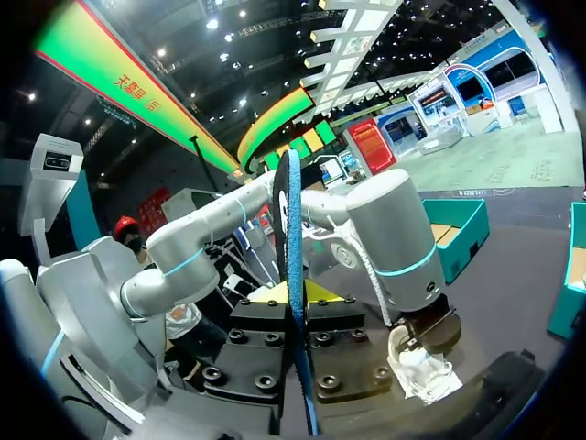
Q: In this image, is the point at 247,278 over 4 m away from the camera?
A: no
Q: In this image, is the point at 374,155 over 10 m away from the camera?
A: no
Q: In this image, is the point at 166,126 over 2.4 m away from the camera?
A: yes
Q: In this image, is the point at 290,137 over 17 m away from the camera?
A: no
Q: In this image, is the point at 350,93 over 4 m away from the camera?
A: yes
